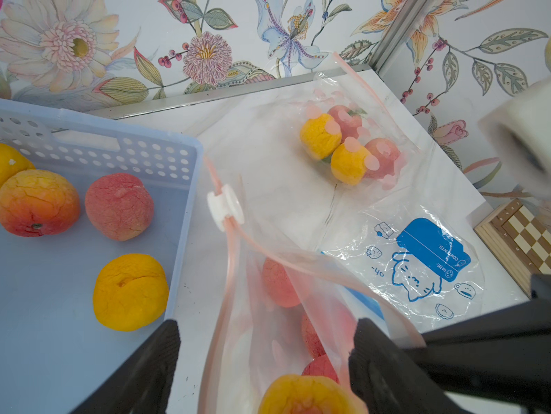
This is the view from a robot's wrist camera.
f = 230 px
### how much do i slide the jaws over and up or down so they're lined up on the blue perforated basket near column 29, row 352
8.6 in to the left and 4.8 in down should do it.

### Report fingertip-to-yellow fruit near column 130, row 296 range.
Estimated at 6.4 in.

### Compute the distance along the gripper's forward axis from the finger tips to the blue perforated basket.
Approximately 2.7 in.

